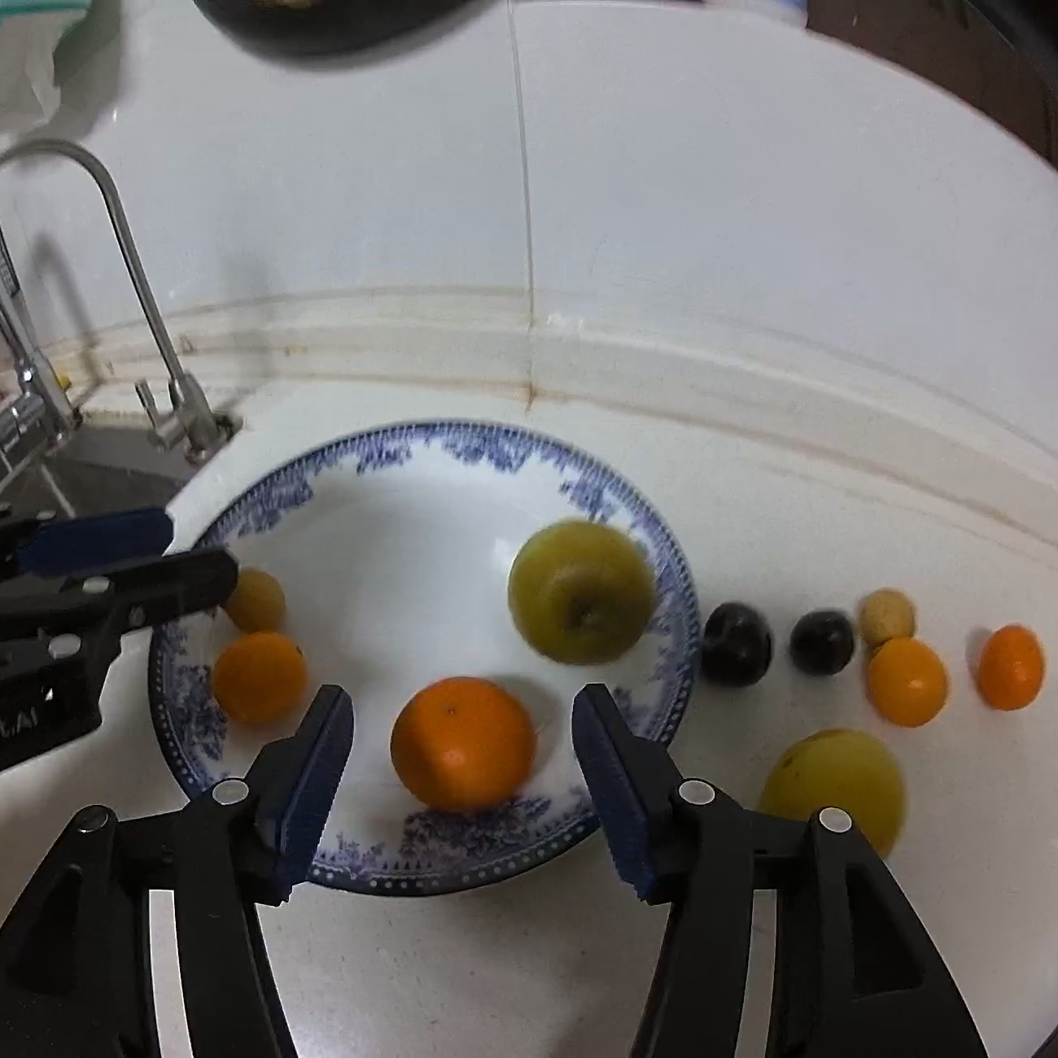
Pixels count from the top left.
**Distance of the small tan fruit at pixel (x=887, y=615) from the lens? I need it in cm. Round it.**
It's about 15 cm away.

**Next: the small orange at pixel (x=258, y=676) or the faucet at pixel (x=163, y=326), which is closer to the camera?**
The small orange is closer to the camera.

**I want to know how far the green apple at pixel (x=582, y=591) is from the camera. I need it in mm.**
It's roughly 148 mm from the lens.

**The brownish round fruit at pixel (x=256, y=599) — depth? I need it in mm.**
Around 185 mm.

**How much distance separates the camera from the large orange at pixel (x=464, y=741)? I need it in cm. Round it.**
Maybe 12 cm.

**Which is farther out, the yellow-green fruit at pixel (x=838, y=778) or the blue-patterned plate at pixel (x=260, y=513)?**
The blue-patterned plate is further.

